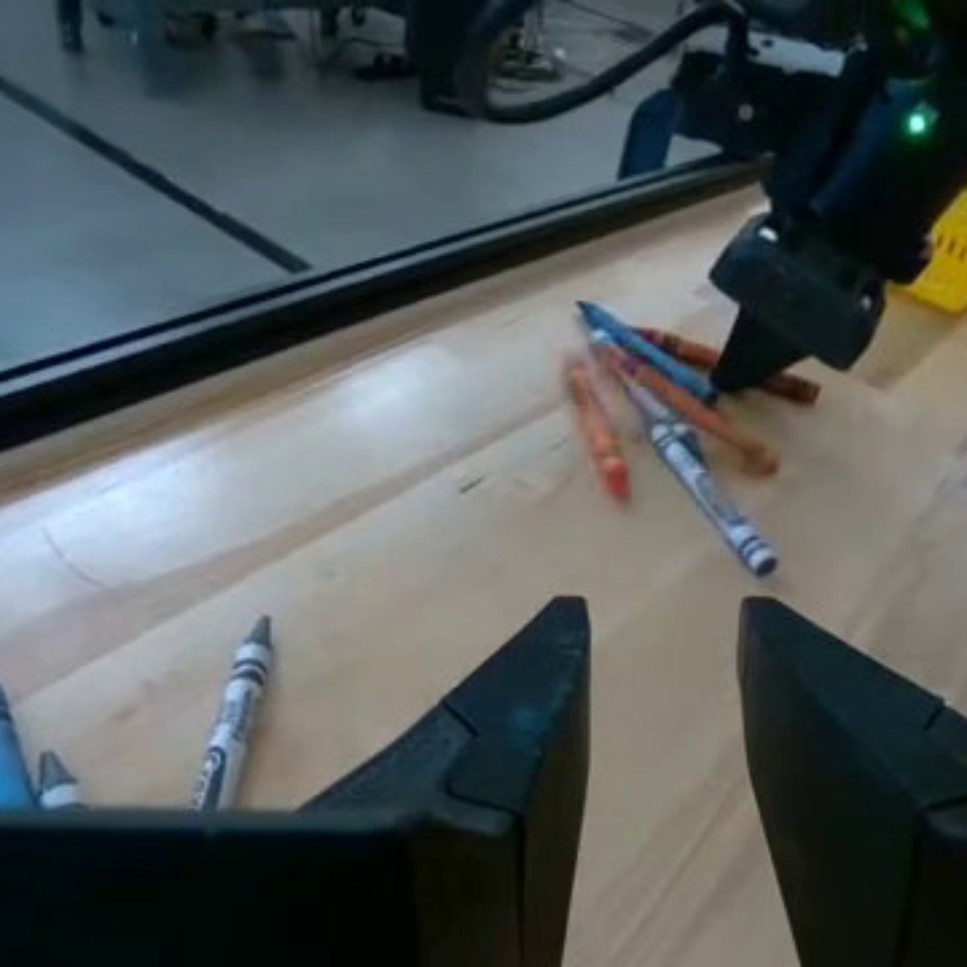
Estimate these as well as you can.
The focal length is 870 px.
Q1. Which side of the fingers is the blue crayon near (x=1, y=761) on, and how far over? Round it.
A1. Estimate: 14 centimetres left.

Q2. Which side of the fingers is the red-orange crayon near (x=592, y=415) on, and how far over? Round it.
A2. Estimate: 1 centimetre left.

Q3. Along the line the hand is pointing, how far ahead of the fingertips does the red-orange crayon near (x=592, y=415) lie? Round it.
A3. 24 centimetres more.

Q4. How far ahead of your fingertips is the blue crayon near (x=1, y=761), counting only the way the gripper faces? Round it.
A4. About 6 centimetres.

Q5. If I want the jaws centered on the blue crayon near (x=1, y=761) vertically in the wrist view, how far up or down do I go? Round it.
A5. 7 centimetres down relative to the gripper axis.

